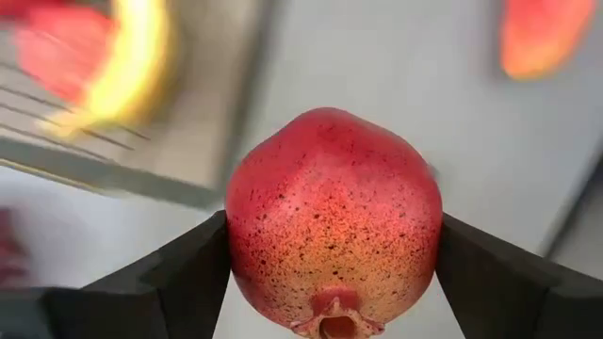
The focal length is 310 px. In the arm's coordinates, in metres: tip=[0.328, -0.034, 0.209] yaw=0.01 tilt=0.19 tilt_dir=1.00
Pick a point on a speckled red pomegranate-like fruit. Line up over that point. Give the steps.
Speckled red pomegranate-like fruit: at (332, 221)
Spot straight below the gripper: (332, 225)
Gap right in the picture ≈ -0.006 m
Gap up in the picture ≈ 0.013 m
Picture right, in the arm's axes = (cos(yaw), sin(yaw)) = (cos(0.01), sin(0.01)) = (1.000, 0.010)
Picture up, in the arm's axes = (-sin(yaw), cos(yaw)) = (-0.010, 1.000)
Move = gap right · picture right + gap up · picture up = -0.006 · (1.000, 0.010) + 0.013 · (-0.010, 1.000) = (-0.006, 0.013) m
Goal = tip + move = (0.328, -0.034) + (-0.006, 0.013) = (0.322, -0.021) m
Length of the move = √((-0.006)² + 0.013²) = 0.014 m
Already lined up (within 0.02 m)? 0.014 < 0.02, so yes
